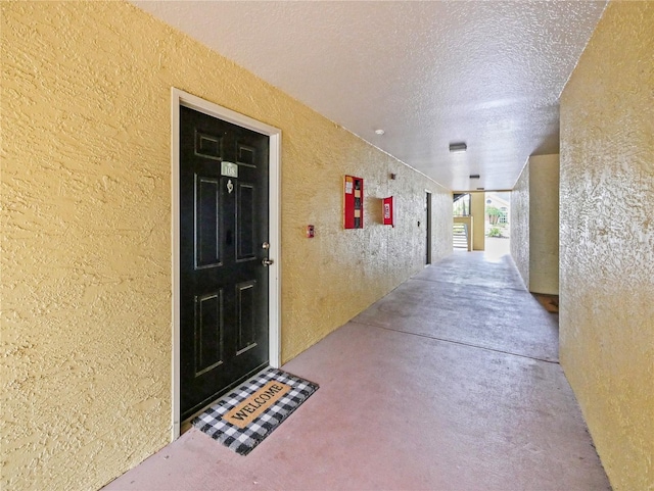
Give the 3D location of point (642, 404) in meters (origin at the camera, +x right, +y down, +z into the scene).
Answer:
(1.17, 0.59, 1.08)

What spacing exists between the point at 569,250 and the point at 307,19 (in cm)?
233

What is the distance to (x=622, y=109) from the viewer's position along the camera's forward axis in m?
1.28

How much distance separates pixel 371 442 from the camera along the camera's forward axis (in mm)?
1619

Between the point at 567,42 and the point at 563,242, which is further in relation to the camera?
the point at 563,242

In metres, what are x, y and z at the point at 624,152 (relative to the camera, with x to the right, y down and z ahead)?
(1.30, -0.41, 1.26)

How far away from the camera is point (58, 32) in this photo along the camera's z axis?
1.19 m

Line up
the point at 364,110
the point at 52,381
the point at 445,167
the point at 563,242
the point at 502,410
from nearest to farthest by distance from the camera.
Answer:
1. the point at 52,381
2. the point at 502,410
3. the point at 563,242
4. the point at 364,110
5. the point at 445,167

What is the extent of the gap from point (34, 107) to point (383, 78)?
197cm

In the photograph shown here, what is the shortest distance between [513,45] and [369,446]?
2489 millimetres

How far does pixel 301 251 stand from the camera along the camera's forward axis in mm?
2629

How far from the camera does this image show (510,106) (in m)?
2.65

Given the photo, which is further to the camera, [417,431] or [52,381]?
[417,431]

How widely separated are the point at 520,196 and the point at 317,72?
5834mm

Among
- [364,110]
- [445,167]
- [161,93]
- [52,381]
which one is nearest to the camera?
[52,381]

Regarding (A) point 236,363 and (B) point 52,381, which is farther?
(A) point 236,363

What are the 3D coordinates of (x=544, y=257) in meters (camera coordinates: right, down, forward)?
(3.58, 0.20, 4.76)

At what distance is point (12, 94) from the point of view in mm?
1077

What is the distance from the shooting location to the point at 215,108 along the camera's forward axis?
71.5 inches

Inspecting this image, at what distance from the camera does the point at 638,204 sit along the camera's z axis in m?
1.14

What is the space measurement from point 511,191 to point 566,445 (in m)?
8.48

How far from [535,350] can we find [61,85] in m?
3.80

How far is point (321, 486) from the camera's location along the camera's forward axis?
1352 millimetres
